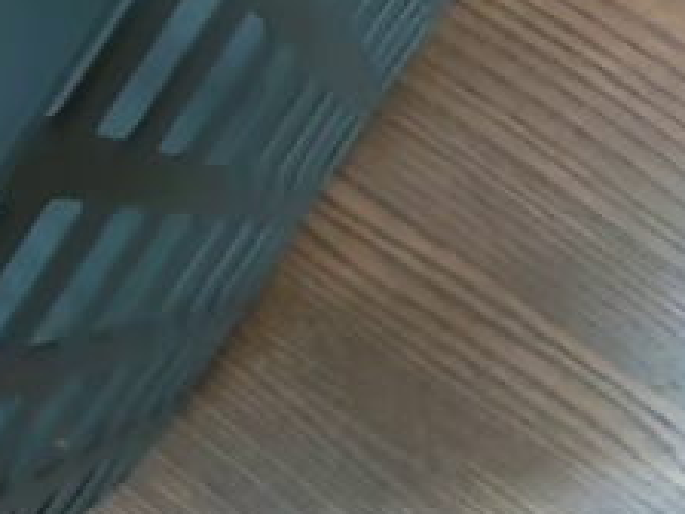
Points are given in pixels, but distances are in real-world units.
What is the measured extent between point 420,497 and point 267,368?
6.9 cm

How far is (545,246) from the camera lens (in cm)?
33.7

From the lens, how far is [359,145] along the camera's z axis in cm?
35.0

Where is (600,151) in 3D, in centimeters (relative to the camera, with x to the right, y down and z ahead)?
(8.9, -3.7, 33.4)

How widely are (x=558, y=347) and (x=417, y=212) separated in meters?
0.067

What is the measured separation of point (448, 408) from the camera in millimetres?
342

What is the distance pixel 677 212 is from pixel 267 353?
0.491 ft

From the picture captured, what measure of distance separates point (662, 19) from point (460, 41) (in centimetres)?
7.0

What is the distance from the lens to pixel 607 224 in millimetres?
332

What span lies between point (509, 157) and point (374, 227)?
0.172 ft

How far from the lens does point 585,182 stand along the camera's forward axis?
334mm

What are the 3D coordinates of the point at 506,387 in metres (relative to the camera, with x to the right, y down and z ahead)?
(0.056, 0.045, 0.338)

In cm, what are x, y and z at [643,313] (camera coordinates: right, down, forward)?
(10.3, 1.9, 32.9)

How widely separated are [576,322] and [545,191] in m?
0.047

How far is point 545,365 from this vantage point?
0.335 m

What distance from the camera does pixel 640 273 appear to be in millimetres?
330

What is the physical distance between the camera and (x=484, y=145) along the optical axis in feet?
1.122

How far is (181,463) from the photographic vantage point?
0.361m
